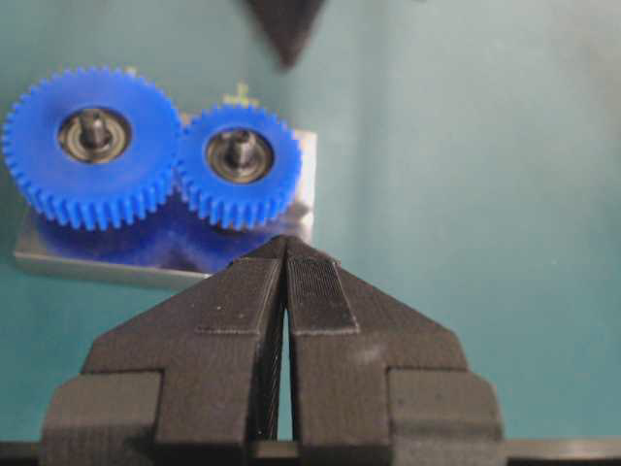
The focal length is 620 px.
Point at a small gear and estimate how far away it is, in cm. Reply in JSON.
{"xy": [240, 165], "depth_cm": 29.6}
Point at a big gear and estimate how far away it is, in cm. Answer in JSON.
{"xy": [93, 146], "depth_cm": 28.9}
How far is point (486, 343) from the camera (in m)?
0.34
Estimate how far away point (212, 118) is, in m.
0.31
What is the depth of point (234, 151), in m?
0.29
